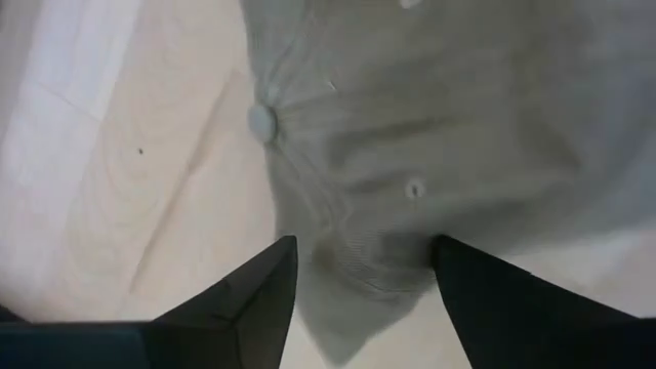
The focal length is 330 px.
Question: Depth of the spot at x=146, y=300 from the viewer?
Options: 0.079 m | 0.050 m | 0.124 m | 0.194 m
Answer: 0.194 m

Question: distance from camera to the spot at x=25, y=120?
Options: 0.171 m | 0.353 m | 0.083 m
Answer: 0.171 m

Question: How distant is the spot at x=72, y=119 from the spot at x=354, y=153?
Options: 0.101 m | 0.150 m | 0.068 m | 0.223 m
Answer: 0.150 m

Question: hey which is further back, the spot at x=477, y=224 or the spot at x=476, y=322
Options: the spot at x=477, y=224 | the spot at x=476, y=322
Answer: the spot at x=477, y=224

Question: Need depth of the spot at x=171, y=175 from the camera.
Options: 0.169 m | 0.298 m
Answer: 0.169 m

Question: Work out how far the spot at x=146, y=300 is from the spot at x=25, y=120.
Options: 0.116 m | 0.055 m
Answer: 0.116 m

